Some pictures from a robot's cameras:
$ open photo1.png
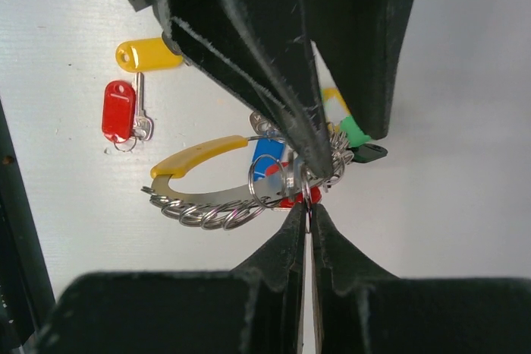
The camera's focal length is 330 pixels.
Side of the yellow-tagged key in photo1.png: left.
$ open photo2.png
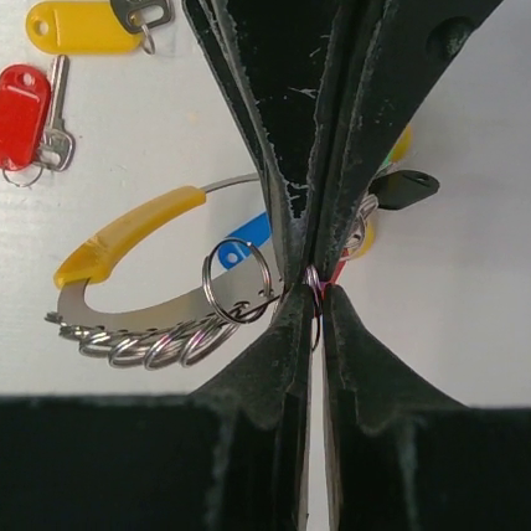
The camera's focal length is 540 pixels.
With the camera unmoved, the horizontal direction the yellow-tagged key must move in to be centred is right.
